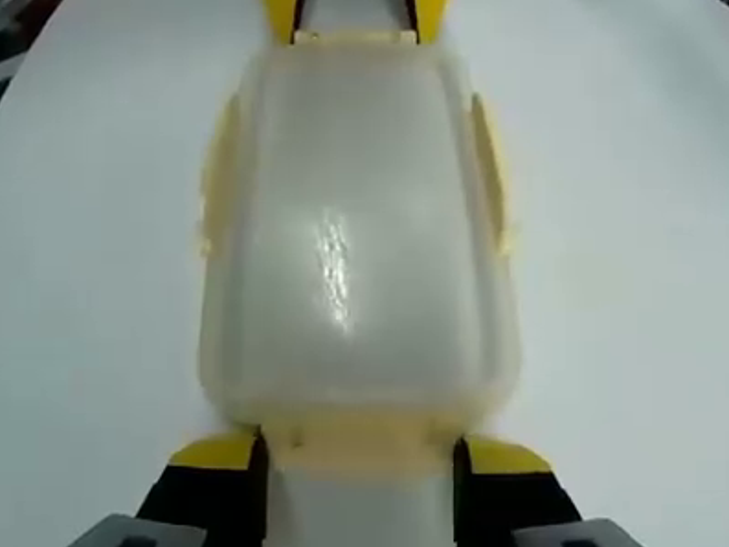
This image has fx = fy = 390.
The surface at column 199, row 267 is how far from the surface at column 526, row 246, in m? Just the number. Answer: 0.128
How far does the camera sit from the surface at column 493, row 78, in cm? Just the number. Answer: 17.8
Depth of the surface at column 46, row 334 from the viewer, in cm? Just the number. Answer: 12.7
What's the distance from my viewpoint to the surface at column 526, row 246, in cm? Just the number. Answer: 14.6
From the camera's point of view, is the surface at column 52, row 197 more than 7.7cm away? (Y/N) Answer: Y
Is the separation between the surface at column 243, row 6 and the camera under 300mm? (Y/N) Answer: Y
